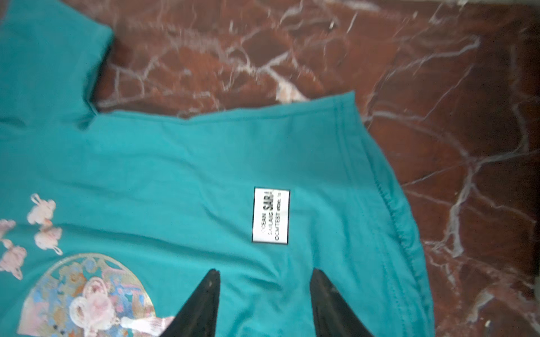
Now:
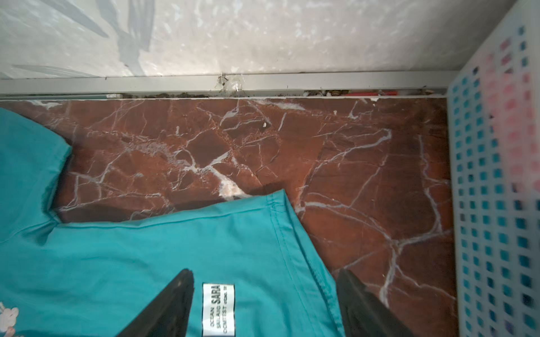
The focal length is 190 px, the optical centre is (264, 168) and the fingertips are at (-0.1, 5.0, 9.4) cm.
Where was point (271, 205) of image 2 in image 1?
[338, 107]
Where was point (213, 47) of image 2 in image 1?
out of view
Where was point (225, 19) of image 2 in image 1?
out of view
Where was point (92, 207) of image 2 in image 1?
[135, 105]
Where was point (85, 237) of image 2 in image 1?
[128, 129]
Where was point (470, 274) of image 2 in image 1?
out of view
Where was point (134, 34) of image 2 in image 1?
out of view
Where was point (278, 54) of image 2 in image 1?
out of view
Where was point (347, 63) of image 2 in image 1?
out of view
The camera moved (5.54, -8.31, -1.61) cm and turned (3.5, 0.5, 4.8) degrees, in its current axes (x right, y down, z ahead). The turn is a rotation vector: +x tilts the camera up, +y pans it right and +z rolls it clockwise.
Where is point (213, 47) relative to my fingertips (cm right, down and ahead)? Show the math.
In image 1: out of view, so can't triangulate
Estimated depth ≈ 21.0 cm
Right of the camera ≈ -5.6 cm
Down from the camera ≈ -12.6 cm
From the fingertips = (right, down, depth) − fingertips = (-5.6, -12.6, 21.0) − (-0.1, 5.0, 9.4) = (-5.5, -17.6, 11.6) cm
Between the fingers? no
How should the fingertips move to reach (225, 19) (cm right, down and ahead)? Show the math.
In image 1: out of view, so can't triangulate
Estimated depth ≈ 18.0 cm
Right of the camera ≈ -3.6 cm
Down from the camera ≈ -13.3 cm
From the fingertips = (right, down, depth) − fingertips = (-3.6, -13.3, 18.0) − (-0.1, 5.0, 9.4) = (-3.5, -18.3, 8.6) cm
Between the fingers? no
